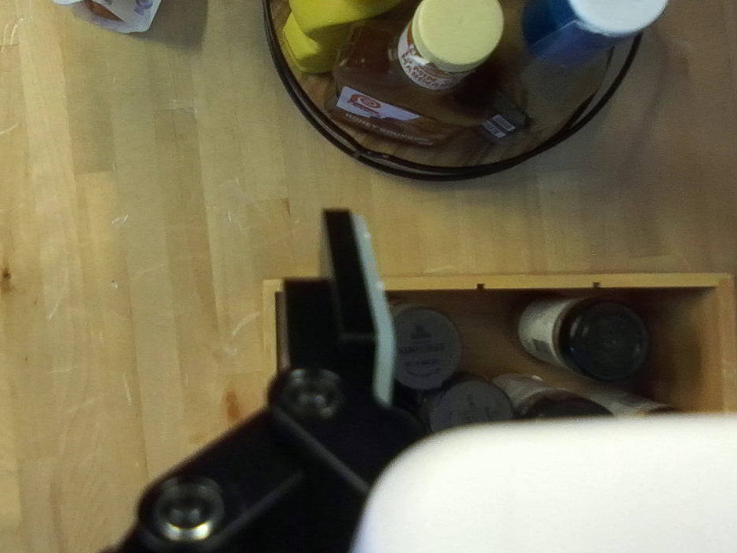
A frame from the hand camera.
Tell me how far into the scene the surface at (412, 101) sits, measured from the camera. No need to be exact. 17 inches
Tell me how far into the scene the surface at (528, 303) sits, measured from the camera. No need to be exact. 21 inches
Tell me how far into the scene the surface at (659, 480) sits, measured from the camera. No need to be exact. 3 inches
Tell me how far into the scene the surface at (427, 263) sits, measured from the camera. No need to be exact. 22 inches
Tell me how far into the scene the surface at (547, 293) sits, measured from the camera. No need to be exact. 21 inches
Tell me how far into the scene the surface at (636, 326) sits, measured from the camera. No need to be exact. 18 inches
